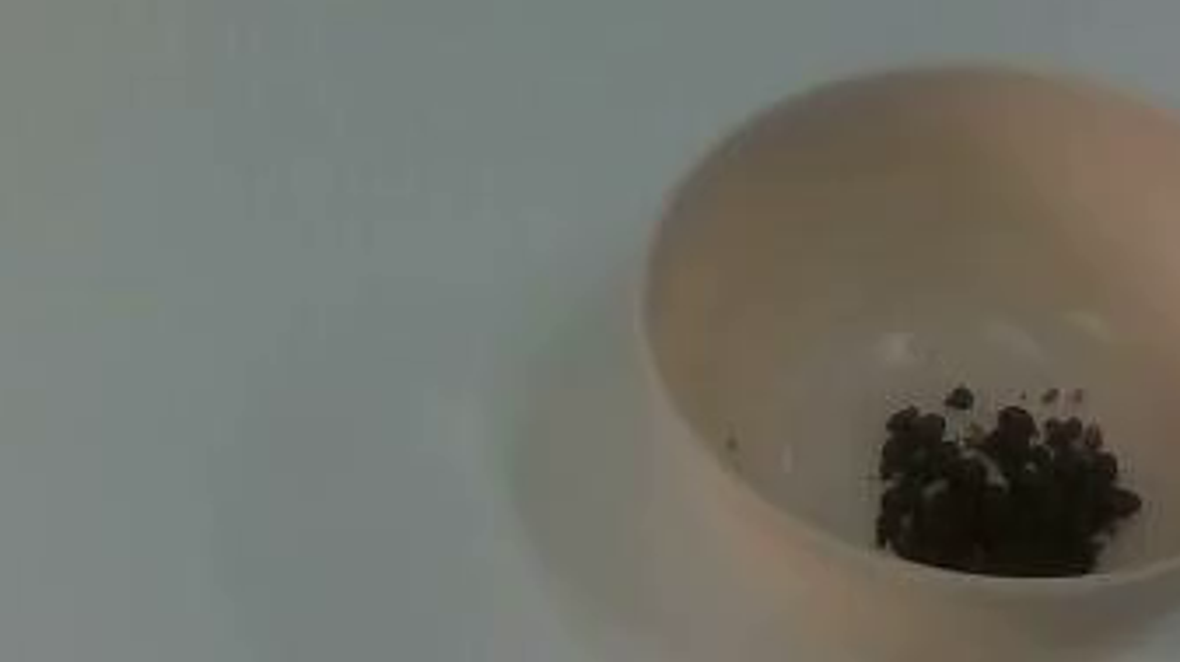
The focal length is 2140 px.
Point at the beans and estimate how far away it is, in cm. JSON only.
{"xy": [992, 485], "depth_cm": 48.6}
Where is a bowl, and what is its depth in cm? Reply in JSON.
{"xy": [775, 246], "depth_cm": 49.4}
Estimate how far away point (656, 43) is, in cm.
59.8
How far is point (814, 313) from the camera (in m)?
0.51
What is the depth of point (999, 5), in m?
0.60
